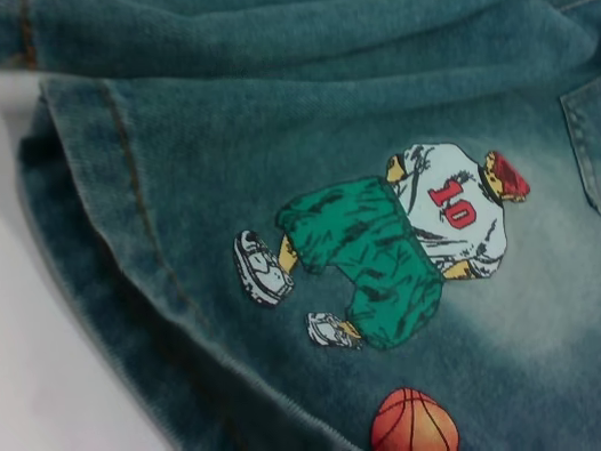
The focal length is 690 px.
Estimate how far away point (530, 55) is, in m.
0.318
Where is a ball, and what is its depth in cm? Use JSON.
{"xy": [413, 423], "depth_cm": 21.5}
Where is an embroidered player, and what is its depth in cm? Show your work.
Pixel: (405, 233)
Edge pixels: (352, 182), (434, 312)
Size in pixels = √((434 - 352)² + (312 - 182)²) = 154 px
True size ≈ 5.4 cm
Depth = focal length × true size / size in pixels = 690 × 5.4 / 154 = 24.2 cm
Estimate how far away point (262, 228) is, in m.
0.220
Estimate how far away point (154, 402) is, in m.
0.178
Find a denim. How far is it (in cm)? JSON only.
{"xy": [242, 54], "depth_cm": 23.4}
